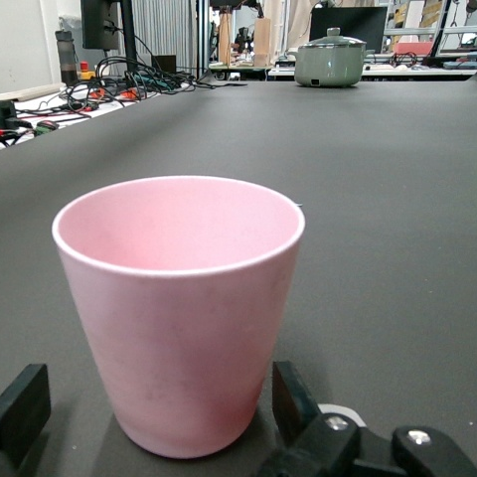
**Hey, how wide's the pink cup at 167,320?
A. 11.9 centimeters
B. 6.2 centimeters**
B. 6.2 centimeters

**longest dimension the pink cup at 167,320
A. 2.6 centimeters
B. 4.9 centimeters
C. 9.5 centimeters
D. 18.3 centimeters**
C. 9.5 centimeters

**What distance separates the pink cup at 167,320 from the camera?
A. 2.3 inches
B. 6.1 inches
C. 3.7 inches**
C. 3.7 inches

